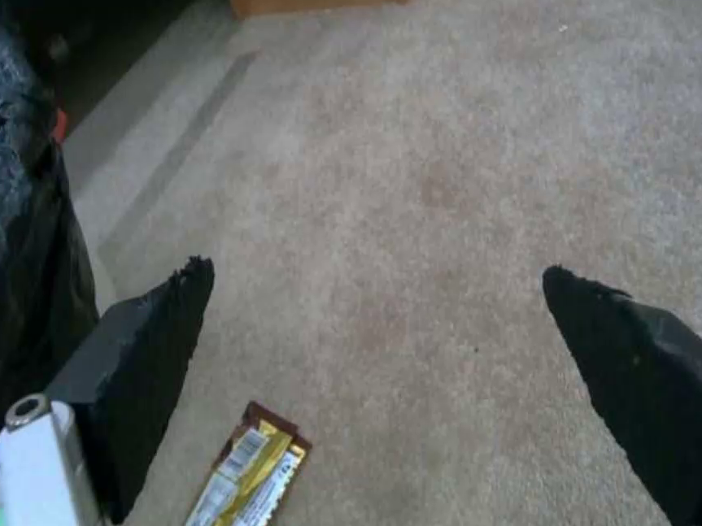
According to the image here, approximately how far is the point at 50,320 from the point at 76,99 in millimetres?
897

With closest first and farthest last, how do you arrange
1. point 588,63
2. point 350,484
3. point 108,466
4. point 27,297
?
point 108,466, point 27,297, point 350,484, point 588,63

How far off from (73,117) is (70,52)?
306mm

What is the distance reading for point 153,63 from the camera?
873 mm

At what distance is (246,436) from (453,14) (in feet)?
1.968

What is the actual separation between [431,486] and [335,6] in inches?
28.50

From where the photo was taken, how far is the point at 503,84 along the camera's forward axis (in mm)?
539

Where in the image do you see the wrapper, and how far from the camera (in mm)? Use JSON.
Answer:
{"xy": [246, 479], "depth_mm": 312}

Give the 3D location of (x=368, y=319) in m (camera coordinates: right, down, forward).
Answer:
(0.017, 0.042, 0.390)

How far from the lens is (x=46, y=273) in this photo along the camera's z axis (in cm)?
17.0

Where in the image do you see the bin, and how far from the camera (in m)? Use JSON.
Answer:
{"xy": [2, 249], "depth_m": 0.151}

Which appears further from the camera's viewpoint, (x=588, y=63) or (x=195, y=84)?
(x=195, y=84)

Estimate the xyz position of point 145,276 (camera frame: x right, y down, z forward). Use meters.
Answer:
(-0.265, 0.013, 0.504)

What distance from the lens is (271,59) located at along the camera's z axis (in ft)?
2.433

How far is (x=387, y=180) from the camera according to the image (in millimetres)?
492

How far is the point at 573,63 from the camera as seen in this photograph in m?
0.528

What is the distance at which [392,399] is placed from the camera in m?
0.341

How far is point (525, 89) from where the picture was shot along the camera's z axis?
0.522 m

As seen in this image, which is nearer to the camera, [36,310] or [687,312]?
[36,310]
